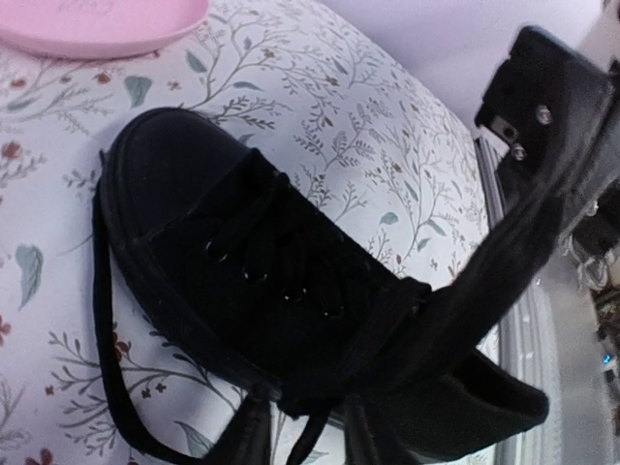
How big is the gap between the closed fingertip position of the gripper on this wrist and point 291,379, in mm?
19

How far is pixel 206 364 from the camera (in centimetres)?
11.9

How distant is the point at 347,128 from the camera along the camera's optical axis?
0.287 m

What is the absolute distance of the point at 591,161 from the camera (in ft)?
0.233

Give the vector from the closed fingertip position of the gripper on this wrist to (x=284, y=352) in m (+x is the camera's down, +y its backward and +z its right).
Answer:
(-0.007, -0.020, -0.009)

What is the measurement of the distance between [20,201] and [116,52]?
10.9cm

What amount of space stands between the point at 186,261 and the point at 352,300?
0.203 ft

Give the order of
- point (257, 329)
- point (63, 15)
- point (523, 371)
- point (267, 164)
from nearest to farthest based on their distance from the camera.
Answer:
point (257, 329), point (267, 164), point (63, 15), point (523, 371)

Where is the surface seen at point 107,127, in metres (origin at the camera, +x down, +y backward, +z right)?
(-0.055, -0.153, -0.110)

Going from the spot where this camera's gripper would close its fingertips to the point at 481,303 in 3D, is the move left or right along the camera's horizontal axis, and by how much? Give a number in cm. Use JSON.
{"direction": "right", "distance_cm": 4.3}

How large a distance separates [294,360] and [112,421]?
2.97 inches

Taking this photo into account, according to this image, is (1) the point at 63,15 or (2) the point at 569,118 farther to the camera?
(1) the point at 63,15

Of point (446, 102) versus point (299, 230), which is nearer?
point (299, 230)

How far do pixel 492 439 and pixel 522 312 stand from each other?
257 millimetres

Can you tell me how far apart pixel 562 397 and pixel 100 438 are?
1.546 ft

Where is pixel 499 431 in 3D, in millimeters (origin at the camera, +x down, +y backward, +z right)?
(97, -118, 91)

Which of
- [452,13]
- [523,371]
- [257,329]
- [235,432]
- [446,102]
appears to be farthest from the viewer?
[446,102]

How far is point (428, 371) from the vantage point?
0.075 metres

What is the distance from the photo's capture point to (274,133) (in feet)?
0.747

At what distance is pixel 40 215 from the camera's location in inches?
4.47

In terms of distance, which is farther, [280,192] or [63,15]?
[63,15]

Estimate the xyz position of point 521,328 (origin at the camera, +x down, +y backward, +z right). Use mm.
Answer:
(112, -302, 238)

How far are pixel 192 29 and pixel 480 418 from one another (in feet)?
0.940

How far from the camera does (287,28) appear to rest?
1.112ft

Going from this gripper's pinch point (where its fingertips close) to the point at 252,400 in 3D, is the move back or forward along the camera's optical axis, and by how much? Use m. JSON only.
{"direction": "back", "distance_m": 0.019}

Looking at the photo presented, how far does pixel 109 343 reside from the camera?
0.109m

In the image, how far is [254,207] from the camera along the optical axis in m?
0.122
